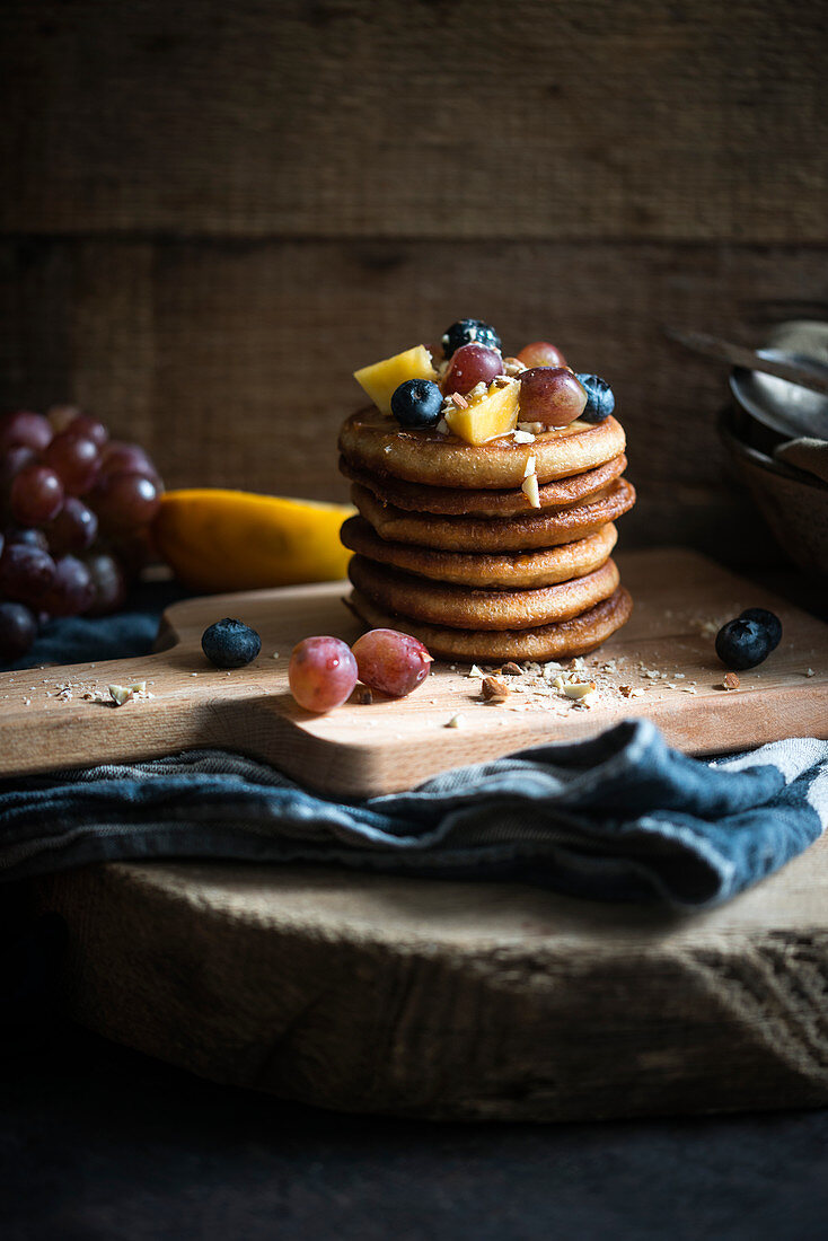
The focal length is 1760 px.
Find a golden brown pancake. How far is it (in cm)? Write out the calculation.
Location: (495, 528)
Edges: (373, 528), (632, 505)
Span in pixels = √((632 - 373)² + (528 - 505)²) = 260 px
Physical span ≈ 7.7 cm
Depth = focal length × physical span / span in pixels = 1760 × 7.7 / 260 = 52.1 cm
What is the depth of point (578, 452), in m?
0.523
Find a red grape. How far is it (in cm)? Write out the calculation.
Location: (392, 661)
Edges: (353, 647), (428, 675)
Span in pixels = √((428 - 353)² + (675 - 647)²) = 80 px
Physical span ≈ 2.3 cm
Depth = focal length × physical span / span in pixels = 1760 × 2.3 / 80 = 50.6 cm
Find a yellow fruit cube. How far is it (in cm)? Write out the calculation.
Location: (395, 375)
Edges: (366, 389), (430, 357)
Span in pixels = √((430 - 366)² + (389 - 357)²) = 72 px
Physical span ≈ 2.2 cm
Depth = focal length × physical span / span in pixels = 1760 × 2.2 / 72 = 53.8 cm
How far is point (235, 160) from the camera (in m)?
0.665
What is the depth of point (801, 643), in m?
0.563
